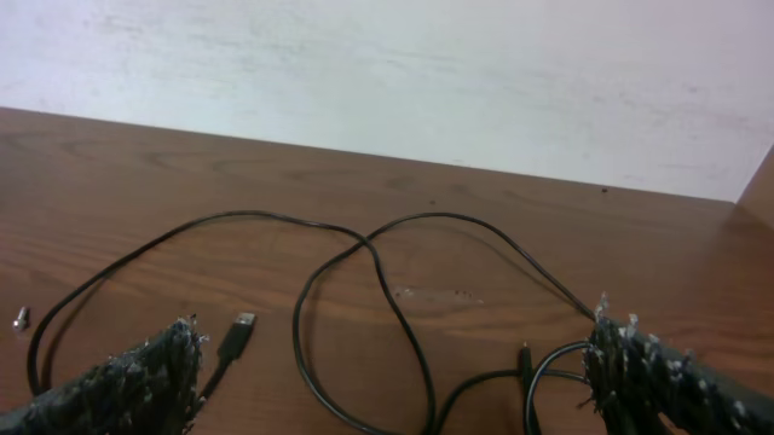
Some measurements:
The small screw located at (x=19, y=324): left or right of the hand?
Relative to the end effector, the small screw located at (x=19, y=324) falls on the left.

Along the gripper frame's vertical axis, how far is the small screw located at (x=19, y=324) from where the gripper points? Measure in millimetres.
The up/down move of the end effector in its own frame that lines it up with the small screw located at (x=19, y=324) is 115 mm down.

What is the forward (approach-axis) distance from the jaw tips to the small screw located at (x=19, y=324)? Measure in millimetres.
Moving straight along its axis, the tool tip reaches the level of the small screw located at (x=19, y=324) after 147 mm.

